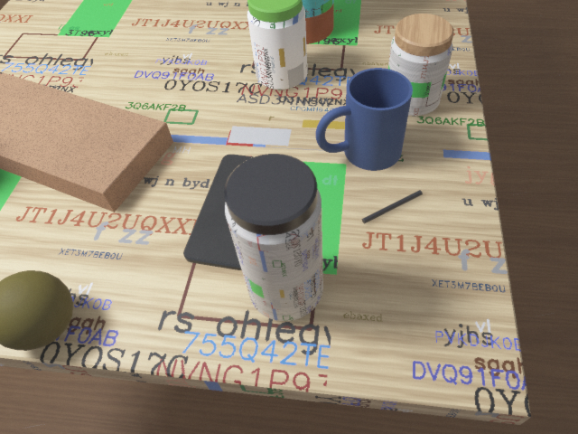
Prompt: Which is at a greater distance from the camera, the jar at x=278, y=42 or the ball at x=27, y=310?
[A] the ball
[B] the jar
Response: B

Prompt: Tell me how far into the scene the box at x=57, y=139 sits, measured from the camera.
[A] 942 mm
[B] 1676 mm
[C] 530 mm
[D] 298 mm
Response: C

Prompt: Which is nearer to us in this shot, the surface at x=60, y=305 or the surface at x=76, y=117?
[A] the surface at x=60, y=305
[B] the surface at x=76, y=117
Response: A

